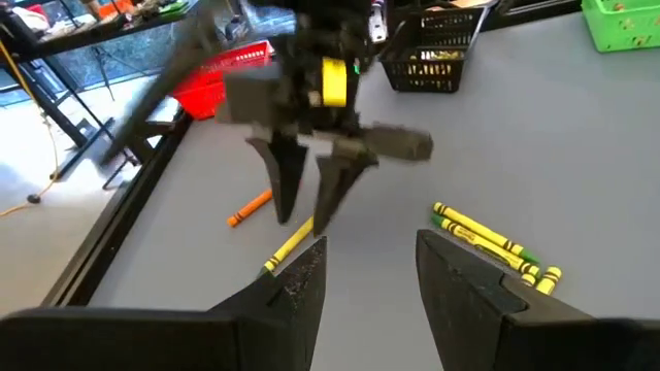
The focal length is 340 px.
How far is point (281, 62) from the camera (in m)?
0.212
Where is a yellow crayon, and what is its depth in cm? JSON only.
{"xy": [448, 225], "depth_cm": 27.8}
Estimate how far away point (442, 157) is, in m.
0.347
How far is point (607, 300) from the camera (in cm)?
21.5
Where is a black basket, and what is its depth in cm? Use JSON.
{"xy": [429, 31], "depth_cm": 52.4}
